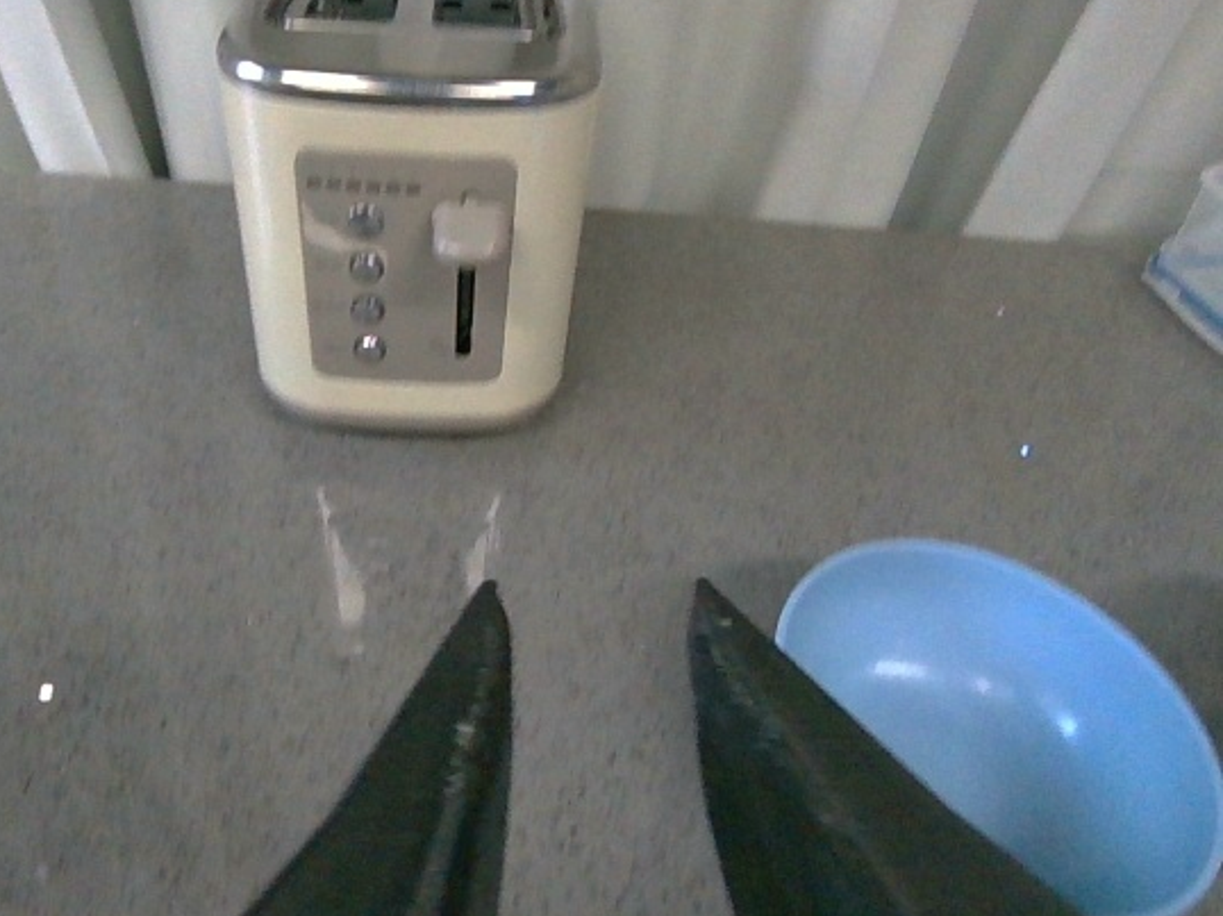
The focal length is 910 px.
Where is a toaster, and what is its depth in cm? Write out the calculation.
Pixel: (453, 157)
Edges: (234, 165), (583, 187)
Apparent size = √((583 - 234)² + (187 - 165)²) = 350 px
Physical size ≈ 14.6 cm
Depth = focal length · physical size / apparent size = 910 · 14.6 / 350 = 38.0 cm
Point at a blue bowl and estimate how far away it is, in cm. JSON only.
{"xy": [999, 685], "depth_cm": 35.8}
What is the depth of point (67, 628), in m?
0.382
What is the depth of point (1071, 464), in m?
0.505
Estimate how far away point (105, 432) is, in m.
0.480
